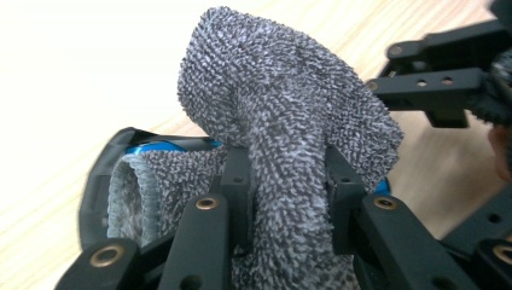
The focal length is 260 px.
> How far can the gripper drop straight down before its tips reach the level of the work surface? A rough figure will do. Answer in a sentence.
The fingertips are 0.05 m off the work surface.
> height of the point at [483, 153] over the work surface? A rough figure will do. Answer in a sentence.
The point at [483, 153] is 0.00 m above the work surface.
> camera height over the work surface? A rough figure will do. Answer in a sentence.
The camera is 0.15 m above the work surface.
